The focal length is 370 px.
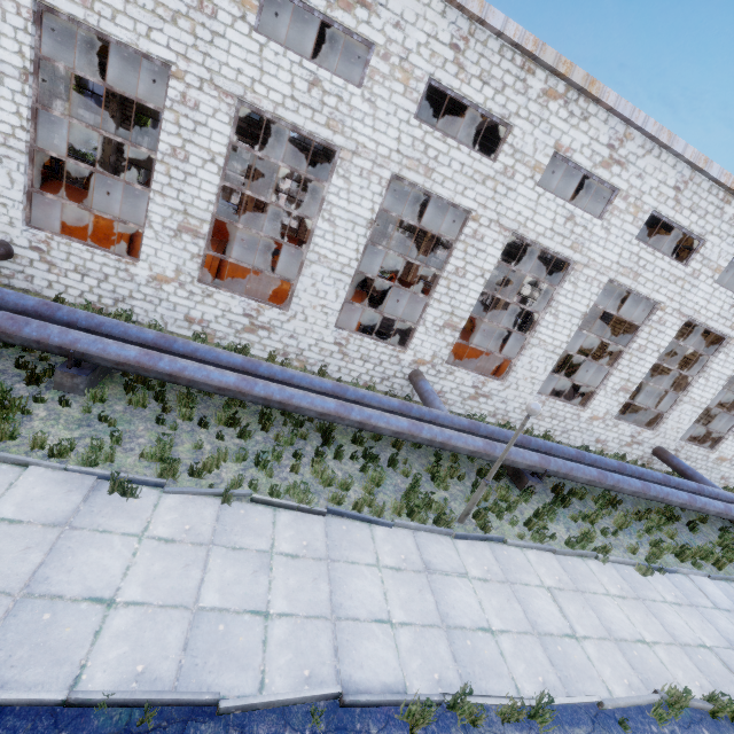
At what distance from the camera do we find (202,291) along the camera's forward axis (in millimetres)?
11469

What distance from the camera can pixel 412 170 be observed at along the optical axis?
11.0 meters

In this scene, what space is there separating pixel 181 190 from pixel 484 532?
12.0 meters

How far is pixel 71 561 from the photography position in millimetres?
4945

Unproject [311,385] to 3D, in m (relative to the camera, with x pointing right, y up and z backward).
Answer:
(-1.47, -0.50, -9.67)

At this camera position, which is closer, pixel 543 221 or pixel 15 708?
pixel 15 708

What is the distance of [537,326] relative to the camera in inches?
555

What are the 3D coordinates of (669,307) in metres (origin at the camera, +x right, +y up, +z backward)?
(12.02, 2.35, -14.59)

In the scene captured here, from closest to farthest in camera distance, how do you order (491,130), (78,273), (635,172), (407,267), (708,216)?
(78,273) → (635,172) → (708,216) → (491,130) → (407,267)

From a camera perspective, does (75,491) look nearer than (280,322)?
Yes

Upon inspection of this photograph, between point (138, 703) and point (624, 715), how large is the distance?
24.1 feet

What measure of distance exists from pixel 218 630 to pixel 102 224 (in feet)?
44.7

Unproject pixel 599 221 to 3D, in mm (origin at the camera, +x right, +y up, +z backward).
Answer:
(7974, 4982, -12602)

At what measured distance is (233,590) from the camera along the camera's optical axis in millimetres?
5414

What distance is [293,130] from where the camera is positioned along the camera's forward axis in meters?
10.3

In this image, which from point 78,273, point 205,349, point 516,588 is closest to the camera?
point 516,588

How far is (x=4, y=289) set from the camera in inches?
307

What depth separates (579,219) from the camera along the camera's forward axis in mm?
12453

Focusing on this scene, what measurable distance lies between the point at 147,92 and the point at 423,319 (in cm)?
2360

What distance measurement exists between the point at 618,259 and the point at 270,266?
1306 centimetres

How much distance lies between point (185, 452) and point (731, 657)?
12827mm

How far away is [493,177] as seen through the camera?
37.5 ft

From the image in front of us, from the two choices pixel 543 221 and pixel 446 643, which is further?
pixel 543 221
